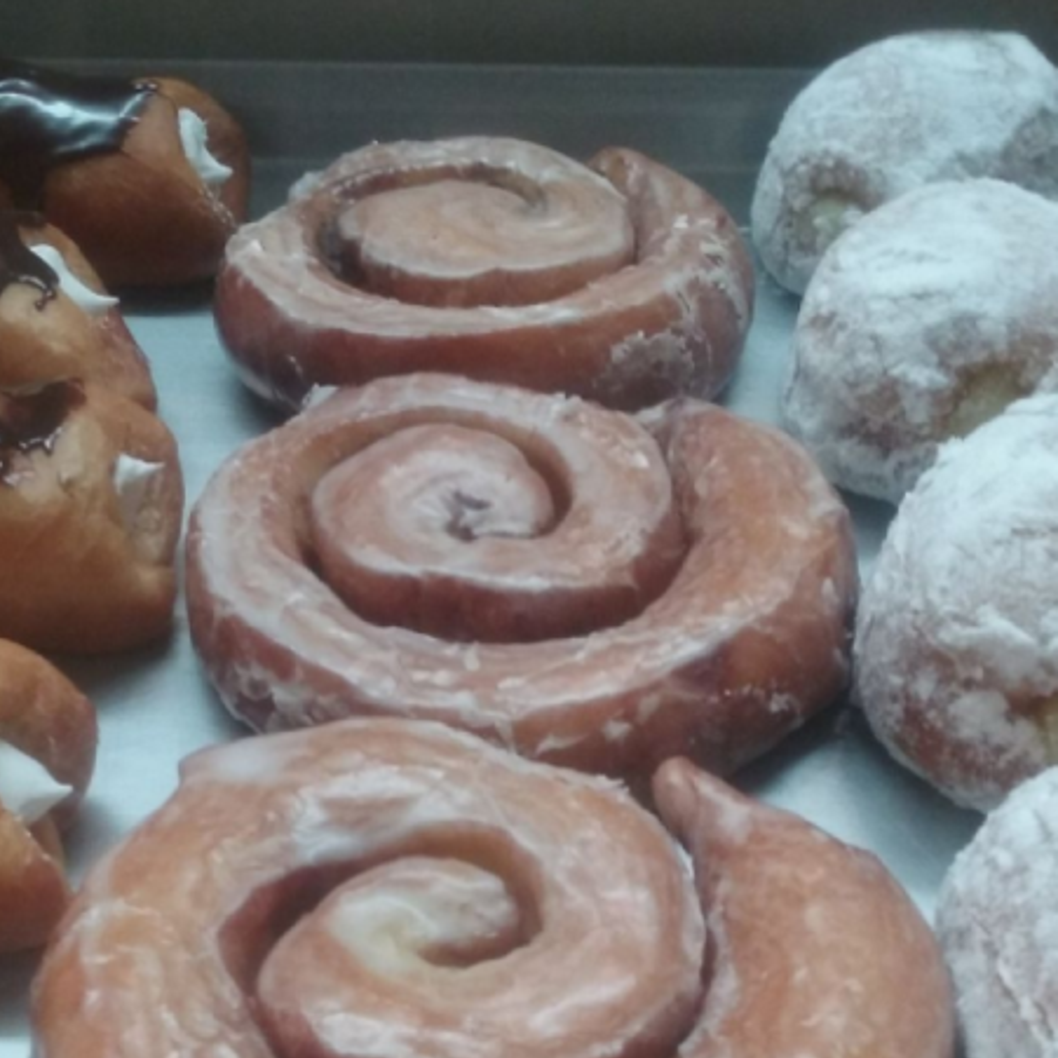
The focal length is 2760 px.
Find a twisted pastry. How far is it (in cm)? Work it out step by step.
Position in the image: (526, 564)
Opposite edges: (188, 550), (850, 601)
Span in pixels = √((850 - 188)² + (601 - 550)²) = 664 px
Physical span ≈ 12.0 cm
Distance from the camera = focal length × physical span / span in pixels = 2760 × 12.0 / 664 = 49.9 cm
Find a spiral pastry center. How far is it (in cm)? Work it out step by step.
Position in the image: (484, 240)
Opposite edges: (331, 249), (632, 231)
Span in pixels = √((632 - 331)² + (249 - 231)²) = 302 px
Physical span ≈ 6.3 cm
Distance from the camera = focal length × physical span / span in pixels = 2760 × 6.3 / 302 = 57.6 cm
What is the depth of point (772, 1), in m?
0.632
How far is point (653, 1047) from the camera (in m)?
0.424
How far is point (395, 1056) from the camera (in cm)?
41.5
